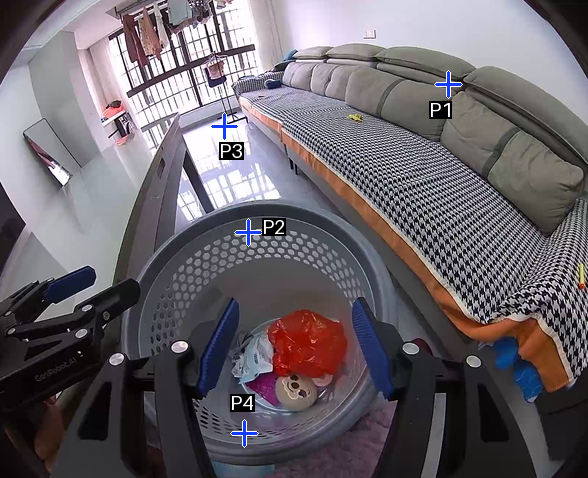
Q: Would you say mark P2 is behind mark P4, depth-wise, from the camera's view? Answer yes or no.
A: yes
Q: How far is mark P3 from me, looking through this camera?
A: Approximately 285.2 centimetres.
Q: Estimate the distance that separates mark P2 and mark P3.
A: That's roughly 316.1 centimetres.
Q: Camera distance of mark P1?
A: Around 78.0 centimetres.
